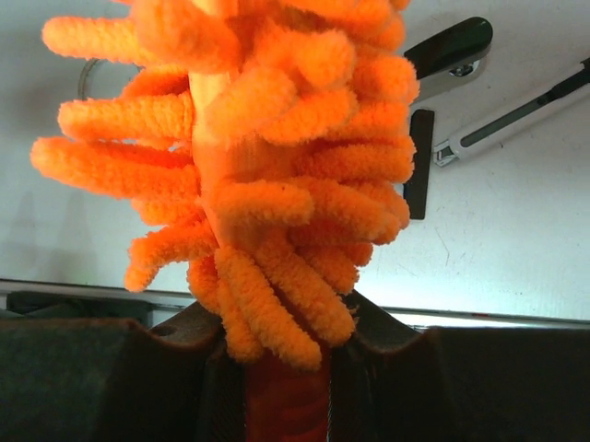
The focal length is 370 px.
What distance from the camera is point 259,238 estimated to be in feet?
0.26

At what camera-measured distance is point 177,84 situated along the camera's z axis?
7.8cm

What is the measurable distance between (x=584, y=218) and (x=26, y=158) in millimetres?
600

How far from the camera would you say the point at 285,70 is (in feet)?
0.22

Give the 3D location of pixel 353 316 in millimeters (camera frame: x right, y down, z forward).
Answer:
(14, 21, 85)

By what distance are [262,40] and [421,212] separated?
0.30 meters

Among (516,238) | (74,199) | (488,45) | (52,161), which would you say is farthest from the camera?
(74,199)

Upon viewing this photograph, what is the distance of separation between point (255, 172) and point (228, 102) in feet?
0.05

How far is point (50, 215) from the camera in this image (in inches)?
17.33

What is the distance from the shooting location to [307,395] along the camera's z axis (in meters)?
0.09

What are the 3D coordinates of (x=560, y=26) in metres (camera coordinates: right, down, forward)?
(0.228, -0.171, 0.311)

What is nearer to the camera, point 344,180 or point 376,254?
point 344,180

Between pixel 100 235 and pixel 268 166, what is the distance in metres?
0.41

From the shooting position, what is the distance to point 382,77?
0.246 feet

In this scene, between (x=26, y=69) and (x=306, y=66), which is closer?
(x=306, y=66)

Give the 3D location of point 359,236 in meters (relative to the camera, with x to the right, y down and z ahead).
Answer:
(0.014, 0.002, 0.077)

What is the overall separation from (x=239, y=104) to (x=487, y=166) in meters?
0.32

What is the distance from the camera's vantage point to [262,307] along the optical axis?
7.4 centimetres

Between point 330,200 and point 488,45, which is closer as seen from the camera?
point 330,200

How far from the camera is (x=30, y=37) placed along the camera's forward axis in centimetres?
43.5

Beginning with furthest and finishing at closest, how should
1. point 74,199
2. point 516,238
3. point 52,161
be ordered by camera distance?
point 74,199 → point 516,238 → point 52,161

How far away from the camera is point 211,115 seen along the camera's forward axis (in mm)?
68

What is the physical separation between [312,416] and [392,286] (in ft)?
0.92
